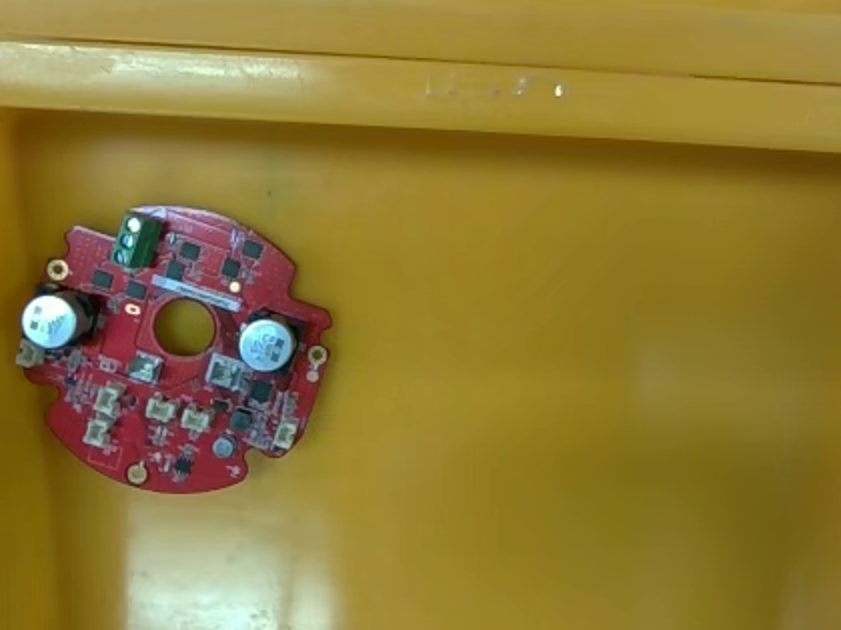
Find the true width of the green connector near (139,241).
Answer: 1.1cm
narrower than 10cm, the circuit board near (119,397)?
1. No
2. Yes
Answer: 2.
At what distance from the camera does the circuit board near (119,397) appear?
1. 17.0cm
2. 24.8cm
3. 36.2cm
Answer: 2.
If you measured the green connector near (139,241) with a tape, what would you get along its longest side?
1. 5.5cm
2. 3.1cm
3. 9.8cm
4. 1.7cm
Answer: 4.
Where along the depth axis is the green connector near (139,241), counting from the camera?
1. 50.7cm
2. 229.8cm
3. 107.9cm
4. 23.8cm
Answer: 4.
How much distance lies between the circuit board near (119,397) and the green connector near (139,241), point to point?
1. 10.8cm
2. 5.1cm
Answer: 2.
